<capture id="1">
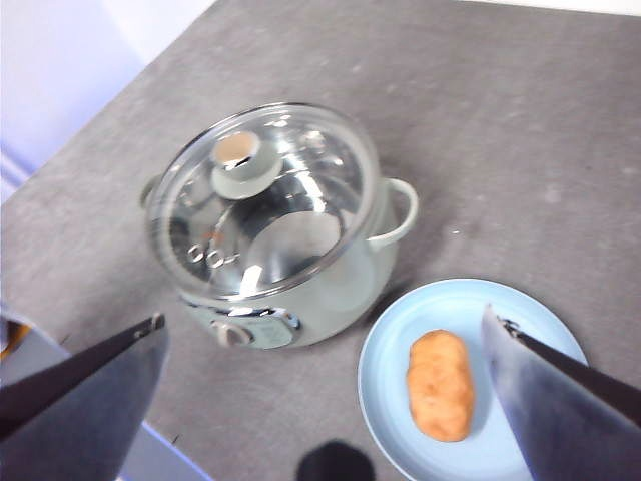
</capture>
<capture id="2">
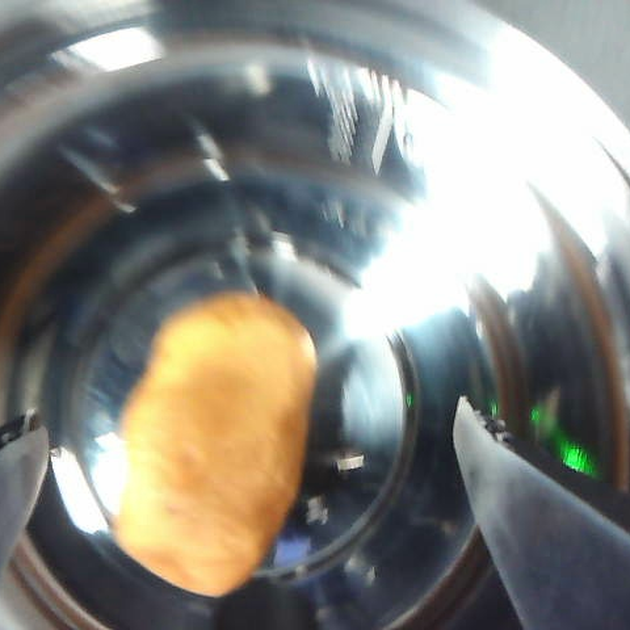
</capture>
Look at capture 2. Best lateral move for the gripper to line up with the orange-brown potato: left.
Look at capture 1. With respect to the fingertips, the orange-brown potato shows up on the right side of the frame.
